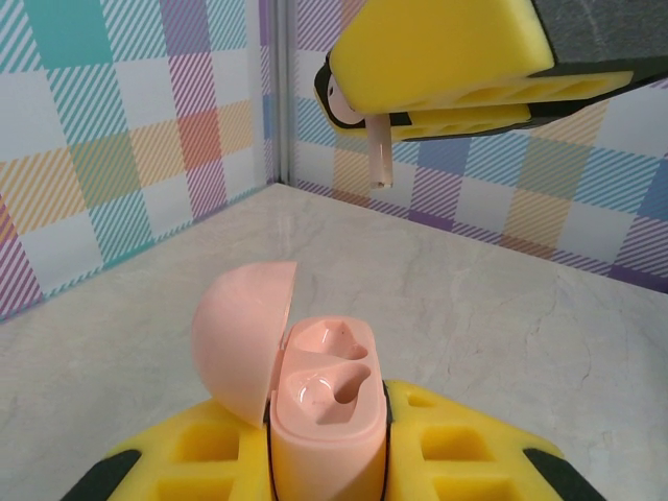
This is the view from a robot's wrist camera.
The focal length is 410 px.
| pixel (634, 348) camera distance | 47.2cm. |
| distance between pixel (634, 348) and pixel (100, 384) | 58.6cm. |
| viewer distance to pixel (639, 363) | 45.1cm. |
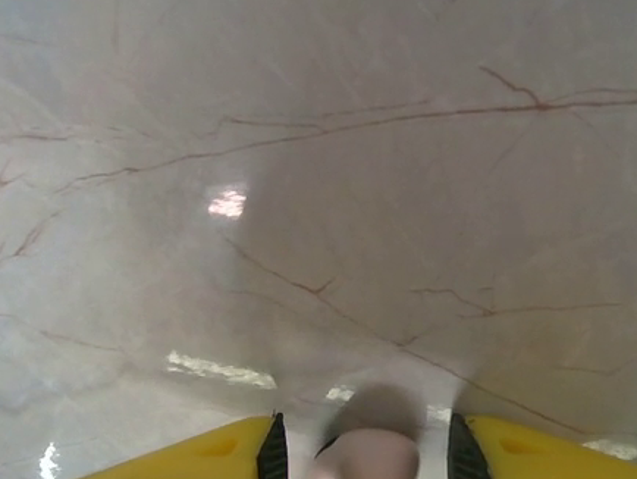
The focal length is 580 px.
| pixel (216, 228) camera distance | 8.2cm. |
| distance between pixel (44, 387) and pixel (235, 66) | 7.6cm. |
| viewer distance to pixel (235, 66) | 6.9cm. |
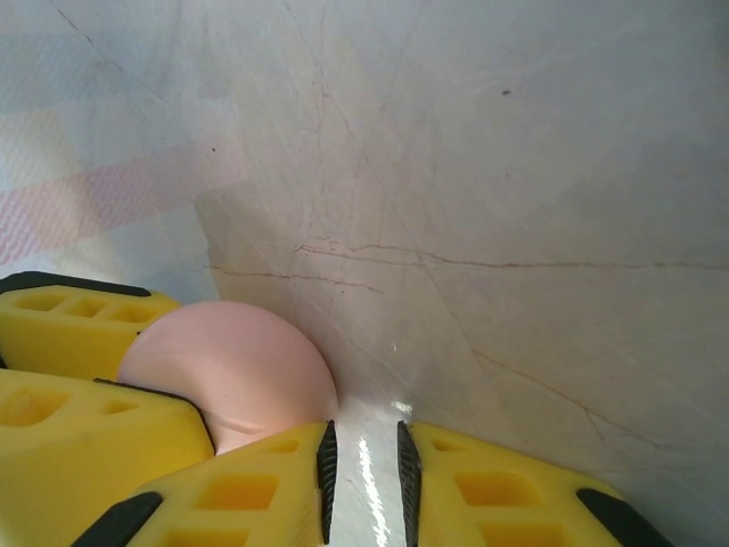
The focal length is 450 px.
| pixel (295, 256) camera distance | 9.3cm. |
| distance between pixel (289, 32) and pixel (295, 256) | 4.2cm. |
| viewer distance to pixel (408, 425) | 8.6cm. |
